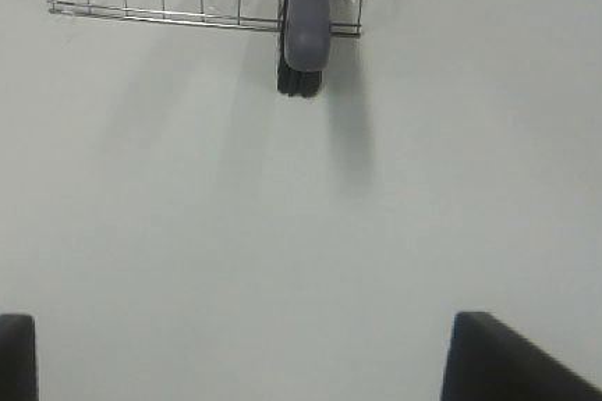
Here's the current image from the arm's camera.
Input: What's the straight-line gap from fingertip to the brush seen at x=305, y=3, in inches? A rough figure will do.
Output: About 13 inches.
